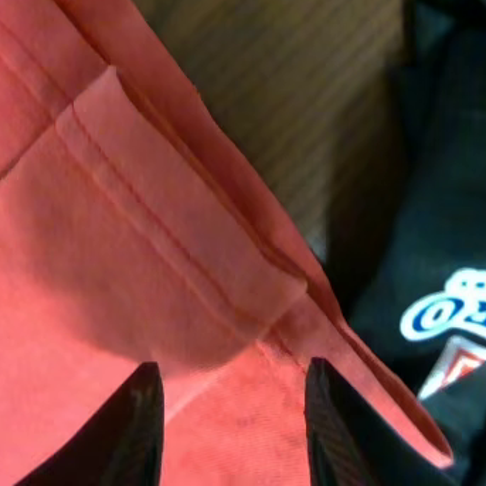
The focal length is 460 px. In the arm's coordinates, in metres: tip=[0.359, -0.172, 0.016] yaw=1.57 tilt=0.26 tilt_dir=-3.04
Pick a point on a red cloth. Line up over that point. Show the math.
Red cloth: pixel (41, 238)
Spot straight below the gripper: (233, 353)
Error right in the image ≈ -0.048 m
Error up in the image ≈ 0.028 m
Image right, in the arm's axes = (cos(yaw), sin(yaw)) = (cos(1.57), sin(1.57)) = (0.001, 1.000)
Image up, in the arm's axes = (-sin(yaw), cos(yaw)) = (-1.000, 0.001)
Move = error right × image right + error up × image up = -0.048 × (0.001, 1.000) + 0.028 × (-1.000, 0.001) = (-0.028, -0.048) m
New position = tip + move = (0.359, -0.172) + (-0.028, -0.048) = (0.331, -0.220) m
Length of the move = √((-0.028)² + (-0.048)²) = 0.056 m
Lined up to begin with (within 0.02 m)? 0.056 ≥ 0.02, so no
